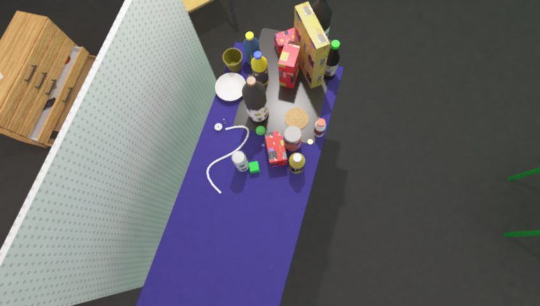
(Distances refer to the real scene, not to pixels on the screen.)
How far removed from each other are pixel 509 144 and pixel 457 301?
1.14 metres

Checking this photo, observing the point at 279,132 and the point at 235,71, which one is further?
the point at 235,71

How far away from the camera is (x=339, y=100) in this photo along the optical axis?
243.9cm

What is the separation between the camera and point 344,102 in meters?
2.43

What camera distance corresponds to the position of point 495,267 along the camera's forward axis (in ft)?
6.76

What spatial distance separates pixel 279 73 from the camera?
1357mm

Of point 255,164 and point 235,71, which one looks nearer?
point 255,164

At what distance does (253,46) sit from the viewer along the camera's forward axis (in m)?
1.35

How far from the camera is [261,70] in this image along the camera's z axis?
133.5cm

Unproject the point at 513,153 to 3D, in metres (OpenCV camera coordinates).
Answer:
(1.694, 0.007, 2.256)

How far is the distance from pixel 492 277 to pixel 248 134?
184.9 centimetres

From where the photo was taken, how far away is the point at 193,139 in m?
1.92

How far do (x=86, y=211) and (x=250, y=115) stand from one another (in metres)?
0.69

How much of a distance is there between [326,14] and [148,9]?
2.169ft

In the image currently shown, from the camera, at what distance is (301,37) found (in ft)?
4.19

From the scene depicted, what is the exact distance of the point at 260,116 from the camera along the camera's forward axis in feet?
4.34

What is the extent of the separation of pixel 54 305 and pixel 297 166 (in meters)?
0.97

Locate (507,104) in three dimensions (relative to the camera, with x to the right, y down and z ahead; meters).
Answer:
(1.730, -0.354, 2.359)

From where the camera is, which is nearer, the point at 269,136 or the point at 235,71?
the point at 269,136

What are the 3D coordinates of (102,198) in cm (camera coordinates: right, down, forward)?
(-62.1, 16.9, 120.1)

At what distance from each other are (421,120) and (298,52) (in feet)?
4.75
